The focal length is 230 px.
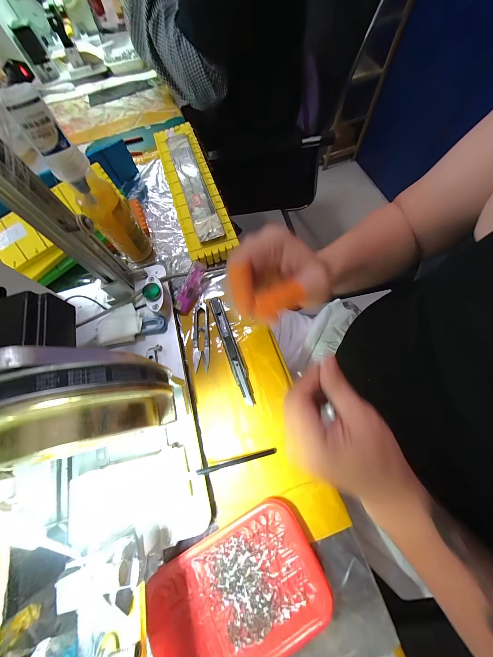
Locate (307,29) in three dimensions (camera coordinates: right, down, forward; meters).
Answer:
(0.172, -0.842, 0.642)

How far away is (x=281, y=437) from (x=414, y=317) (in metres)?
0.22

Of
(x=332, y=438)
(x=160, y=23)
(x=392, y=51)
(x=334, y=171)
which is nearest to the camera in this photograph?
(x=332, y=438)

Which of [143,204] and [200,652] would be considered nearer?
[200,652]

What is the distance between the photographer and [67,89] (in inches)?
23.06

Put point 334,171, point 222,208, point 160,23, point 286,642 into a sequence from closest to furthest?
point 286,642
point 222,208
point 160,23
point 334,171

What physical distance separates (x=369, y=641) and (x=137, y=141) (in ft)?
2.81

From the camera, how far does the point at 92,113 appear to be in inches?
21.92

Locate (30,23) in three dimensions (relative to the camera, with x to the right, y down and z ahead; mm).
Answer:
(-531, -749, 561)

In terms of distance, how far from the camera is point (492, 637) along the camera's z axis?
6.20 inches

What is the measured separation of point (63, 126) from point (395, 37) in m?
1.42

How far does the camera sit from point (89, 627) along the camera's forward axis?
0.443 feet

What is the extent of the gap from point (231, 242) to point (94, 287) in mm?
226

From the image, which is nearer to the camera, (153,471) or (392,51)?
(153,471)

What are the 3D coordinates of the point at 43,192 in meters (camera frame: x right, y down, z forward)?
(-0.192, -0.128, 0.216)

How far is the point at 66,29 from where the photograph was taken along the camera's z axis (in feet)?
1.66

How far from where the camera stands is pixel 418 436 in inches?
9.37

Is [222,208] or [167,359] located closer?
[167,359]

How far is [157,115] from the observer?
53.6 centimetres

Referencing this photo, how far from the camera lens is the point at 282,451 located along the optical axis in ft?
0.89

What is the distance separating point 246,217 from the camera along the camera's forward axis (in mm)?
883

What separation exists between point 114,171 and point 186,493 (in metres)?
0.56

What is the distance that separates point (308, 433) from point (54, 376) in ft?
0.55
